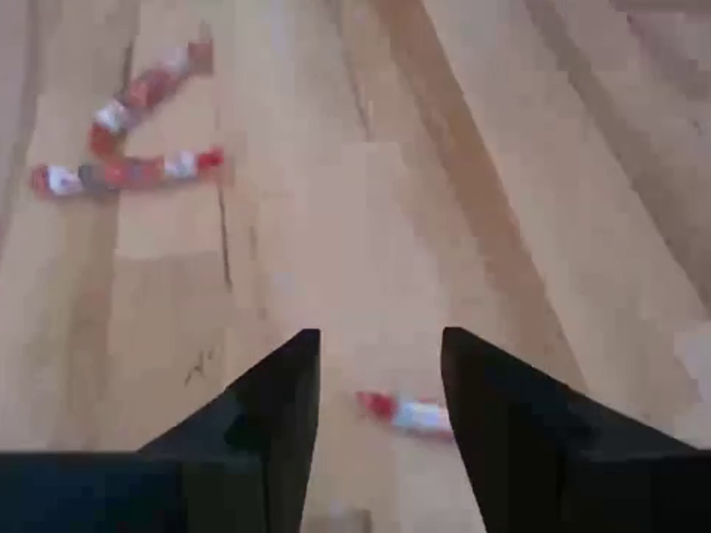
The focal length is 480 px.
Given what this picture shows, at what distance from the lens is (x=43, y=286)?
18.5cm

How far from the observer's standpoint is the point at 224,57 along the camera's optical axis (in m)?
0.27

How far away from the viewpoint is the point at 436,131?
251 mm

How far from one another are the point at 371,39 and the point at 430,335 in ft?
0.63

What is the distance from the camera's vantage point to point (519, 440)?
0.07 meters

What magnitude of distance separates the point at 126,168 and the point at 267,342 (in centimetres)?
10.6

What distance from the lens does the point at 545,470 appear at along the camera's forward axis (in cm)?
6.5

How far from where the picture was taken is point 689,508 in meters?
0.04

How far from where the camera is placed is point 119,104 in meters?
0.24

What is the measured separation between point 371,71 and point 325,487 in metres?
0.22

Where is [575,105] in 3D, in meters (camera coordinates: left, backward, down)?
(-0.122, -0.271, -0.090)

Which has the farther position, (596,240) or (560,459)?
(596,240)

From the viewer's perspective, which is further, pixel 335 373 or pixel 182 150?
pixel 182 150

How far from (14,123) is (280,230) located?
145 mm

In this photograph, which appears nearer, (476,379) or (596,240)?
(476,379)

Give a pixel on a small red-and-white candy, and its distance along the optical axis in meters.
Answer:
(405, 415), 0.168 meters

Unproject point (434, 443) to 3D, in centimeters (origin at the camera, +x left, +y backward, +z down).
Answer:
(-2.7, -16.8, 6.2)

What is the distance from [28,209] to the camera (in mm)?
203
